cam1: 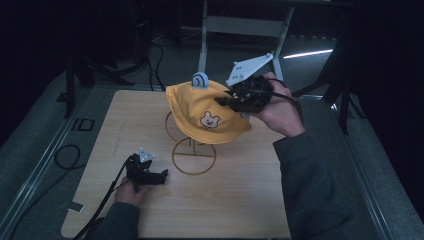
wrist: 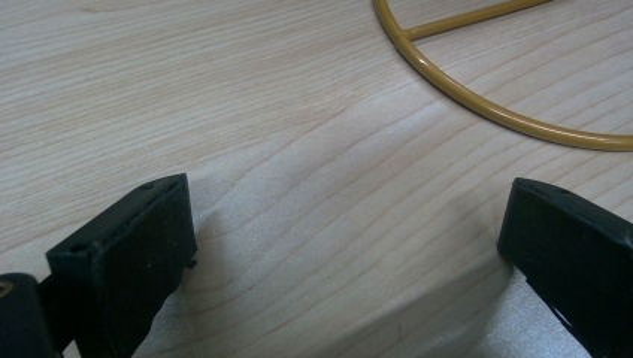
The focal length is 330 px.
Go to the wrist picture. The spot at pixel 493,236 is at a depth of 10 centimetres.
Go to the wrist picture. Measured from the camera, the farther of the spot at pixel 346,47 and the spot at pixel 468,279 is the spot at pixel 346,47.
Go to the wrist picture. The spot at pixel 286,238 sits 10 centimetres from the camera.
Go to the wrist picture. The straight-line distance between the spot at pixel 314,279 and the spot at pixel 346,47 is 9 centimetres.
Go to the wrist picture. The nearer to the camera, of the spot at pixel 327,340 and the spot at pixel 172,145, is the spot at pixel 327,340.
